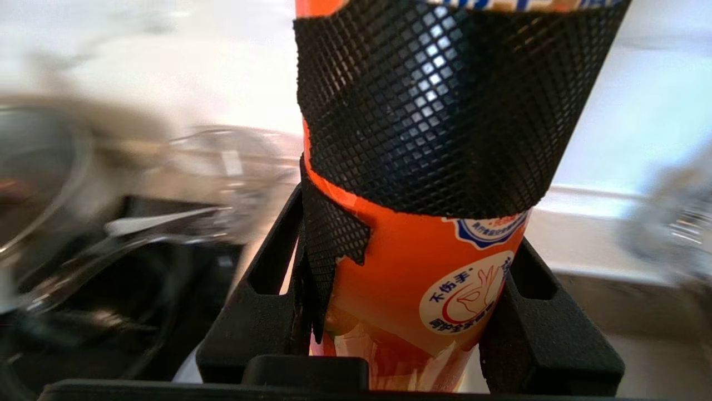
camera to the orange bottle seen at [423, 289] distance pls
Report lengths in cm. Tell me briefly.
Estimated at 7.7 centimetres.

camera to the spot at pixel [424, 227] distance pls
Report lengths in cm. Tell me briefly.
Estimated at 6.9 centimetres.

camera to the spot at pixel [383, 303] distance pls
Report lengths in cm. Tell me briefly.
Estimated at 8.1 centimetres.

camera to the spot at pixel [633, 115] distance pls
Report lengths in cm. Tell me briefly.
Estimated at 40.1 centimetres.

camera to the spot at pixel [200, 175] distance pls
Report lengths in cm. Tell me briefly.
Estimated at 52.3 centimetres.

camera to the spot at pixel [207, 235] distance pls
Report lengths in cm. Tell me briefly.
Estimated at 48.2 centimetres.

